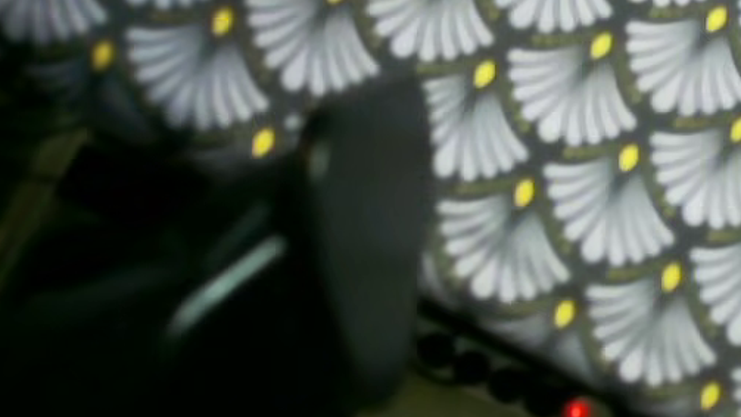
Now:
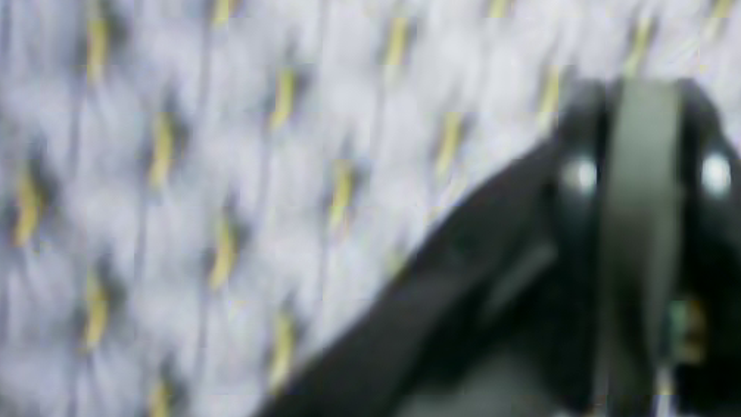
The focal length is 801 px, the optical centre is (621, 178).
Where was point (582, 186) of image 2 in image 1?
moved
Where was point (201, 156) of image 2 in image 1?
out of view
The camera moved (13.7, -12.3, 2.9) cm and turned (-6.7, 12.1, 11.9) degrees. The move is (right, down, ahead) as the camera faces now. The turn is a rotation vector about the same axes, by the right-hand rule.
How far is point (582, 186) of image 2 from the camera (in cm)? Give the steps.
In image 1: it moved, so can't triangulate
Depth by eye: about 9.7 cm
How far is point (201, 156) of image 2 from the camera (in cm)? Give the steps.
In image 1: out of view, so can't triangulate
Depth by eye: about 18.1 cm
